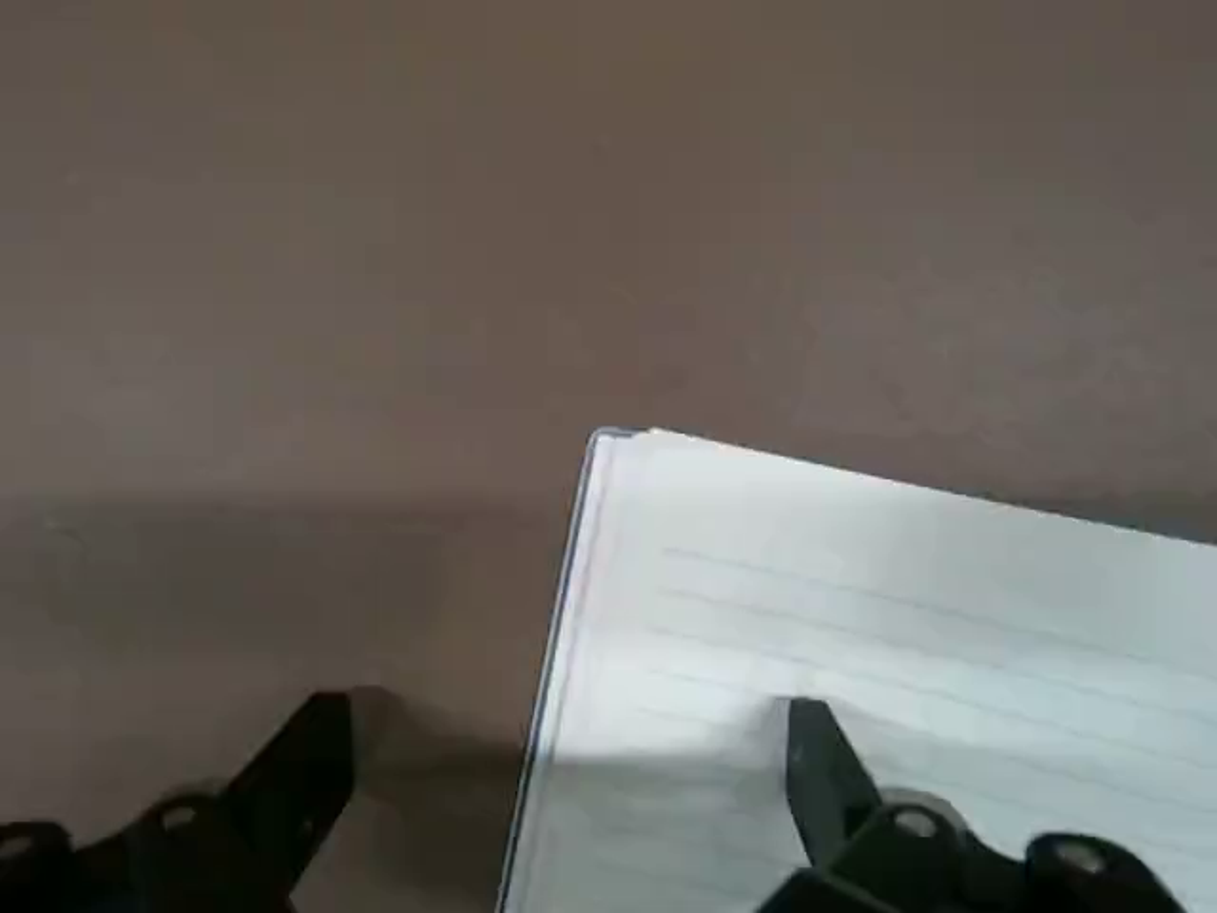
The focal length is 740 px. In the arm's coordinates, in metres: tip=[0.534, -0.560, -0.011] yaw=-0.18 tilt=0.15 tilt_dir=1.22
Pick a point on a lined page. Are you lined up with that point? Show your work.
Lined page: at (913, 609)
Spot straight below the gripper: (572, 706)
Offset right in the picture ≈ 0.066 m
Offset up in the picture ≈ 0.023 m
Picture right, in the arm's axes = (cos(yaw), sin(yaw)) = (cos(-0.18), sin(-0.18)) = (0.984, -0.179)
Picture up, in the arm's axes = (-sin(yaw), cos(yaw)) = (0.179, 0.984)
Move = offset right * picture right + offset up * picture up = 0.066 * (0.984, -0.179) + 0.023 * (0.179, 0.984) = (0.069, 0.011) m
New position = tip + move = (0.534, -0.560) + (0.069, 0.011) = (0.603, -0.549) m
Length of the move = sqrt(0.069^2 + 0.011^2) = 0.070 m
Lined up (within 0.02 m)? 0.070 >= 0.02, so no
